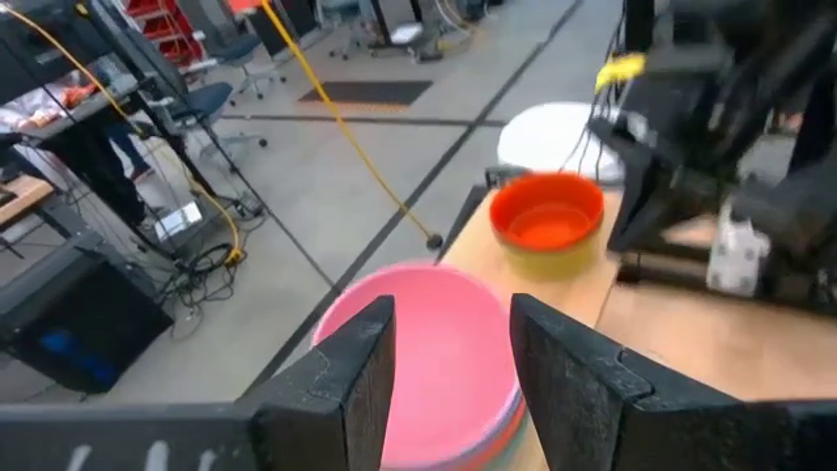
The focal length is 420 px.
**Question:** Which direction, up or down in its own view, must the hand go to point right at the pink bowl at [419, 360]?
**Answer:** down

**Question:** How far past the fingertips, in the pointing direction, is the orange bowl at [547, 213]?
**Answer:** approximately 371 mm

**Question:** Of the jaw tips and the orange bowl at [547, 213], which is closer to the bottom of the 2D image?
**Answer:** the jaw tips

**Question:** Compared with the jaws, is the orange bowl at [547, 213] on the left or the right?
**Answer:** right

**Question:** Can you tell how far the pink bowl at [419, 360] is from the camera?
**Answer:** approximately 321 mm

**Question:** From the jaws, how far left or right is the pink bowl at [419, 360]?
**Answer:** left: 13 mm

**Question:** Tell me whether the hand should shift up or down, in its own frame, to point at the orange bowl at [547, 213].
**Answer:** down

